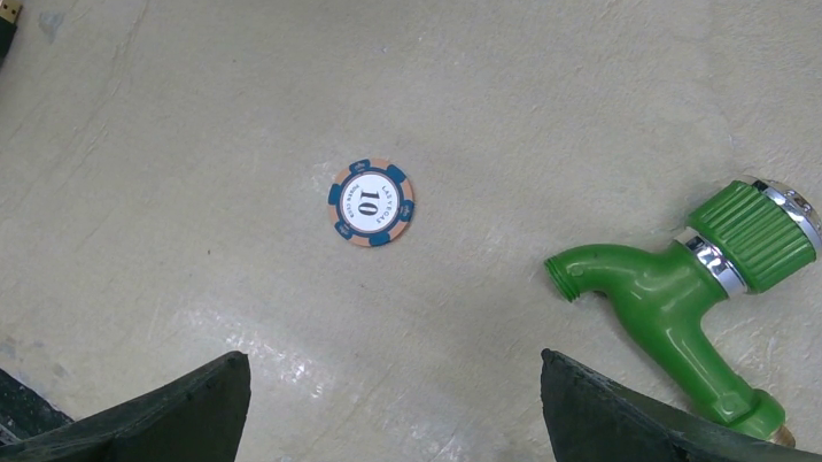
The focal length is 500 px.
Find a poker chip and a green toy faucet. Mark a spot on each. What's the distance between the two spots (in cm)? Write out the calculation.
Poker chip: at (371, 192), depth ≈ 22.7 cm
Green toy faucet: at (750, 238), depth ≈ 16.7 cm
Difference across the image ≈ 13.4 cm
Depth difference = 22.7 - 16.7 = 6.0 cm
Straight-line distance = sqrt(difference across the image^2 + depth difference^2) = sqrt(13.4^2 + 6.0^2) = 14.7 cm
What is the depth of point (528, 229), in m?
0.21
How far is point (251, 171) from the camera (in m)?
0.24
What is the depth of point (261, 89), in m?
0.24
